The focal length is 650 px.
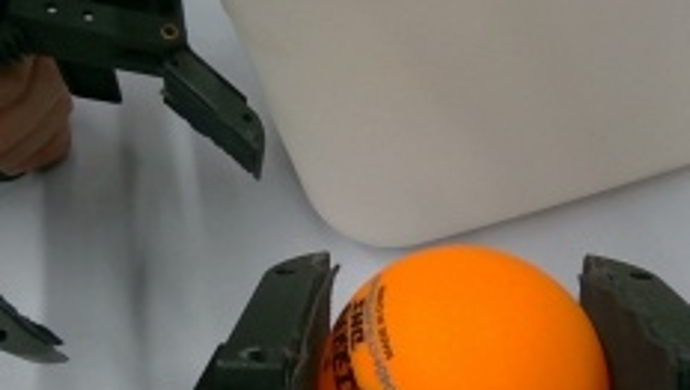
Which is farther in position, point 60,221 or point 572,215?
point 60,221

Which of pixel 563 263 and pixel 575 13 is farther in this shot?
pixel 563 263

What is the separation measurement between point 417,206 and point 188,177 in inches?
4.30

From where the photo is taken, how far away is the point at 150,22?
207 millimetres

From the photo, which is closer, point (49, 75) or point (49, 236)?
point (49, 75)

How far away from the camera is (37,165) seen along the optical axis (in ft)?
0.89

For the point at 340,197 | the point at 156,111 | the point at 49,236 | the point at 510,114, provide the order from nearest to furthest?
the point at 510,114, the point at 340,197, the point at 49,236, the point at 156,111

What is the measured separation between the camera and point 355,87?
0.17 m

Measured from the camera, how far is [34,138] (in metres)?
0.25

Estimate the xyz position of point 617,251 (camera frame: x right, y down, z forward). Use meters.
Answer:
(0.096, 0.020, 0.221)

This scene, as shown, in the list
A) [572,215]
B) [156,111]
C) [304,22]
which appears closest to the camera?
[304,22]

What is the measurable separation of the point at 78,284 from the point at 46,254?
0.88 inches

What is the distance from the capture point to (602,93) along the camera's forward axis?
18.5 centimetres

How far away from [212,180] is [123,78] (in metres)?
0.08

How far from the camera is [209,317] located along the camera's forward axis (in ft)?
0.77

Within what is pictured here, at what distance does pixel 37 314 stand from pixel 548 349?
0.22 metres

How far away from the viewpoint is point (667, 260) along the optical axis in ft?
0.71

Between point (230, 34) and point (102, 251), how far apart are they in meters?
0.12

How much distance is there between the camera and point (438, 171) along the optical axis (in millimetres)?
197

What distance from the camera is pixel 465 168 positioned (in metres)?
0.20

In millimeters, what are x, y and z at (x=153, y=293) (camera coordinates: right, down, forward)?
(-71, 37, 245)

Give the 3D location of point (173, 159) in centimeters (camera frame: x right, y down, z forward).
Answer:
(-7.1, -1.4, 28.1)

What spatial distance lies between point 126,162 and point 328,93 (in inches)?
5.76
